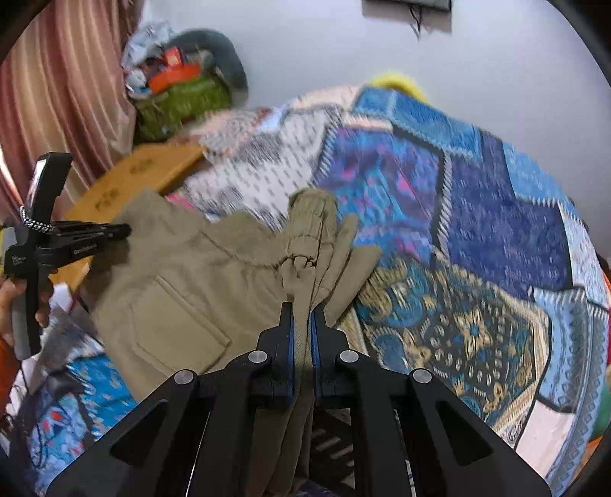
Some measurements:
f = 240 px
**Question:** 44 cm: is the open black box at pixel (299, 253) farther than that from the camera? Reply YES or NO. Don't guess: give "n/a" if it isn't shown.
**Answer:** n/a

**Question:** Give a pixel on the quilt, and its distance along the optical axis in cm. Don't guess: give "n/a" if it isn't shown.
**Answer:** (477, 229), 24.6 cm

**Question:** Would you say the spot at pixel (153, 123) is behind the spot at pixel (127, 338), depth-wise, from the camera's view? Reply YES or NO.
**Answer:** YES

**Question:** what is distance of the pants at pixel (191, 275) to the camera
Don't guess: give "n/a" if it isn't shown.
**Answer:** Roughly 18.4 cm from the viewpoint.

